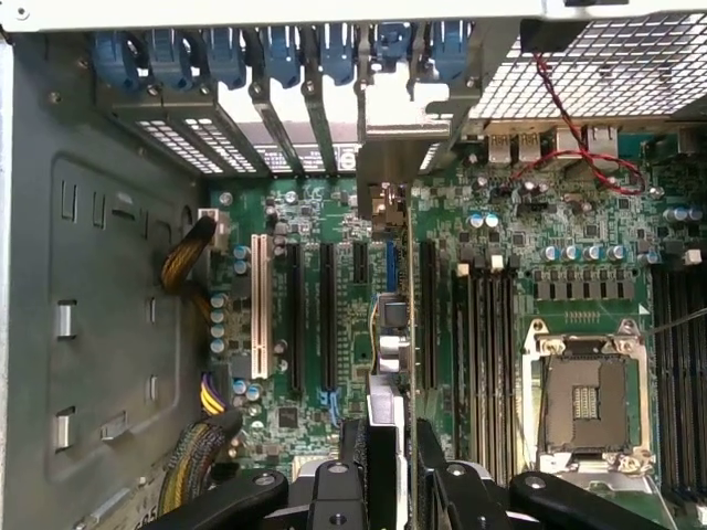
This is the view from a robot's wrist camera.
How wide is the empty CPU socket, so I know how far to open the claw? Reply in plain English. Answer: Approximately 5 centimetres.
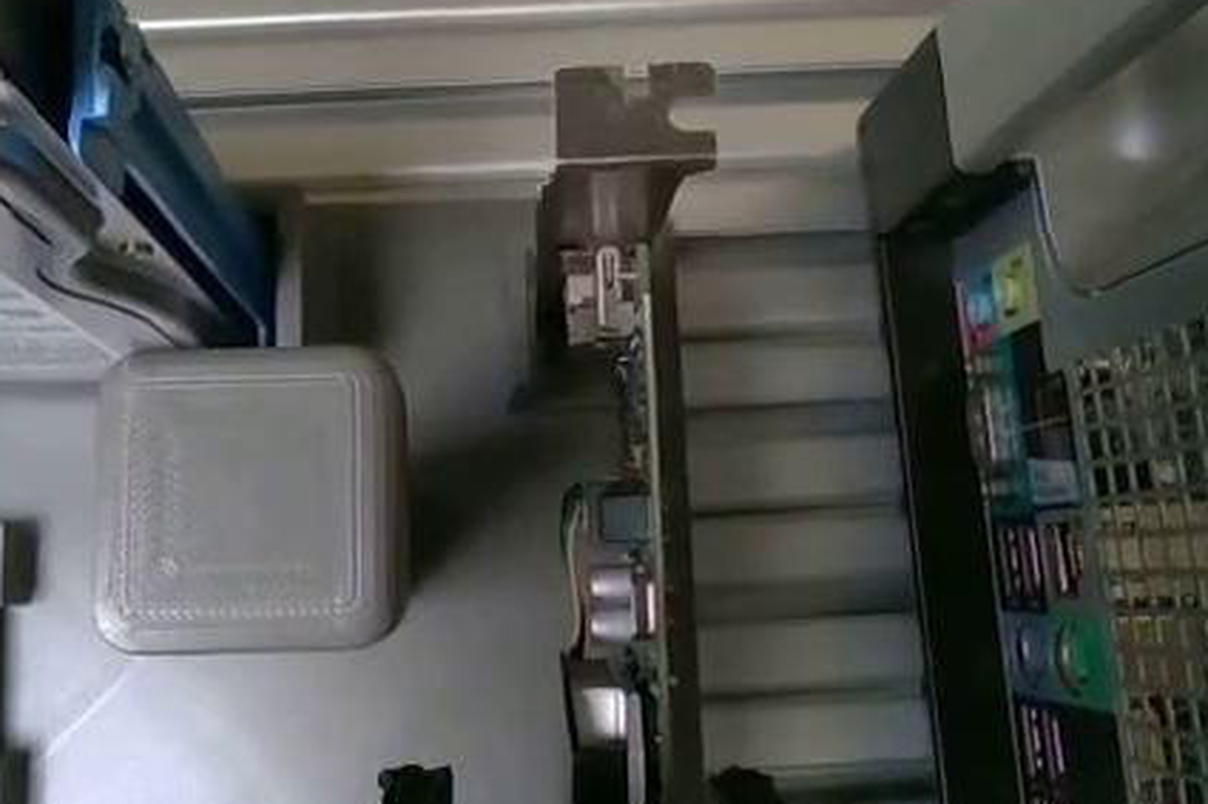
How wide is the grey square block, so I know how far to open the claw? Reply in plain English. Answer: Approximately 3 centimetres.
